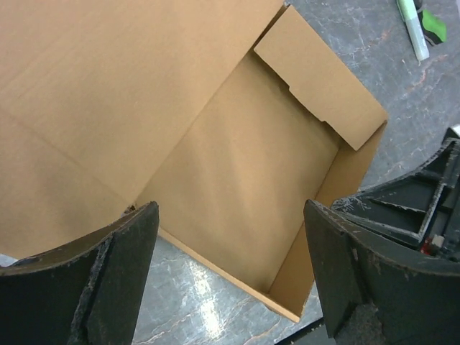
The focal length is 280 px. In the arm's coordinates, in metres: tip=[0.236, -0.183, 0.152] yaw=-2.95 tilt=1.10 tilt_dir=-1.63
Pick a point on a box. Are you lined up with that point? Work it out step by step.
Box: pixel (108, 94)
Where the gripper would land if lowered straight down: (169, 213)
Gap right in the image: about -0.062 m
Gap up in the image: about 0.077 m
Image right, in the arm's axes = (cos(yaw), sin(yaw)) = (cos(-2.95), sin(-2.95)) = (-0.982, -0.190)
Image up, in the arm's axes = (-sin(yaw), cos(yaw)) = (0.190, -0.982)
Move = gap right * image right + gap up * image up = -0.062 * (-0.982, -0.190) + 0.077 * (0.190, -0.982) = (0.076, -0.064) m
New position = tip + move = (0.236, -0.183) + (0.076, -0.064) = (0.312, -0.247) m
Length of the move = sqrt(0.076^2 + (-0.064)^2) = 0.099 m
Lined up (within 0.02 m)? 0.099 >= 0.02, so no
